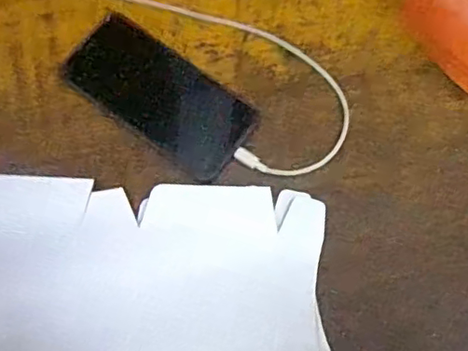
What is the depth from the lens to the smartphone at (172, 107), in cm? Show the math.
Edge pixels: (83, 39), (234, 154)
Real span across the view ≈ 15.9 cm
Span in pixels = √((234 - 83)² + (154 - 39)²) = 190 px
Focal length ≈ 570 px
Depth = focal length · real span / span in pixels = 570 · 15.9 / 190 = 47.7 cm
